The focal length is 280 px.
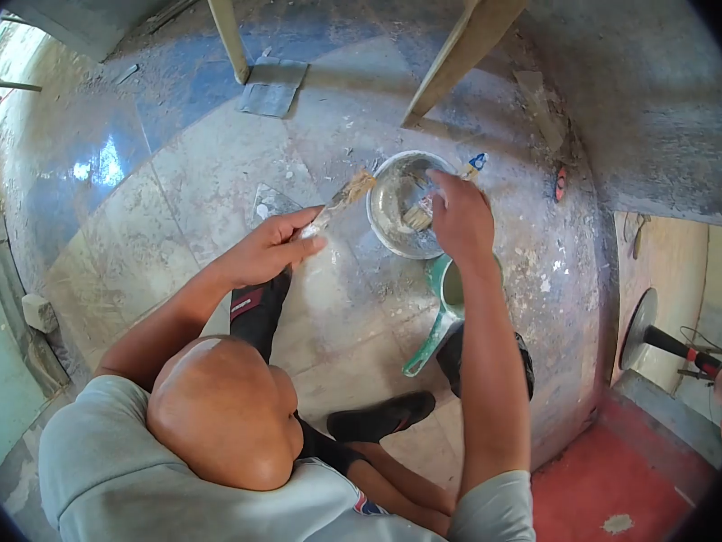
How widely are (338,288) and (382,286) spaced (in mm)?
92

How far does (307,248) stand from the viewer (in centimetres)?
32.4

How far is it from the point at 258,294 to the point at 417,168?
1.302 ft

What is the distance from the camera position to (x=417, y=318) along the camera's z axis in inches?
24.14

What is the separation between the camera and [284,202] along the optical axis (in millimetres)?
517

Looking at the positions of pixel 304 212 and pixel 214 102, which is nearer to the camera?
pixel 304 212

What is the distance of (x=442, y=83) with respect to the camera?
34.8 cm

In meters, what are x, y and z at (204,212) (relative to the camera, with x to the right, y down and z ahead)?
(-0.324, -0.119, 0.501)

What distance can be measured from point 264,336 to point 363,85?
0.55 m

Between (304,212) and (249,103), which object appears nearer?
(304,212)

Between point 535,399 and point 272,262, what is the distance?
3.168 feet

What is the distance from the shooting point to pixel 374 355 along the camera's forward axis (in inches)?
24.33

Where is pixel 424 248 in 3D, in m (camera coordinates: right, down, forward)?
(0.128, -0.044, 0.548)

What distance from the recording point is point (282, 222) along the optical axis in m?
0.32

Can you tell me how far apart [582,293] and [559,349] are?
20.0 centimetres

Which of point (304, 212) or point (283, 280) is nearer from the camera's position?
point (304, 212)

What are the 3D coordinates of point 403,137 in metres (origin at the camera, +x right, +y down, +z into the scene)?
(0.090, -0.273, 0.517)

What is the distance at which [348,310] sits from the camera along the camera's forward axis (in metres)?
0.59

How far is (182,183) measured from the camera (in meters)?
0.48

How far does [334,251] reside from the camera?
1.815 feet

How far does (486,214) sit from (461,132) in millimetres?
299
